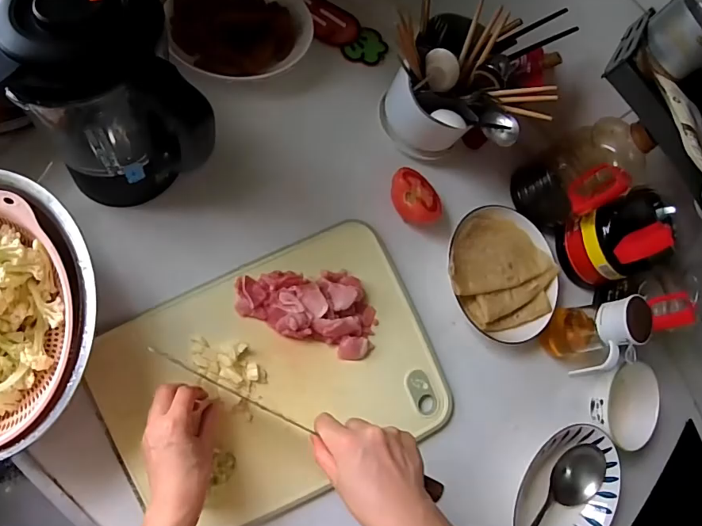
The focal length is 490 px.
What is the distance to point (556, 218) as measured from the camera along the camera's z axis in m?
0.643

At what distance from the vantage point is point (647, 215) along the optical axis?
0.558 metres

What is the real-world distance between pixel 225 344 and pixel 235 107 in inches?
12.09

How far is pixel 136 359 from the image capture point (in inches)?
19.90

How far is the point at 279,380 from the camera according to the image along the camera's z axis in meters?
0.544

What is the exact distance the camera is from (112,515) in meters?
0.475

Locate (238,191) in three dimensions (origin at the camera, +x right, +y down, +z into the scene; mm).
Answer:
(-133, -88, 581)

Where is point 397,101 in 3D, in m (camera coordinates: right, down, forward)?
(0.069, -0.206, 0.605)

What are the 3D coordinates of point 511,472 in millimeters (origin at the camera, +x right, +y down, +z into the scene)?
(246, 279, 628)

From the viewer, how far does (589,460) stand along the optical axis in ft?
1.984

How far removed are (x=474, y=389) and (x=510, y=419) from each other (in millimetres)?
75

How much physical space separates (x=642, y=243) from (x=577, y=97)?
20.2cm

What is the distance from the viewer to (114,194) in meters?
0.517

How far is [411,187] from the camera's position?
601 mm

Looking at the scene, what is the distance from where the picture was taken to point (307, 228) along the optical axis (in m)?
0.594
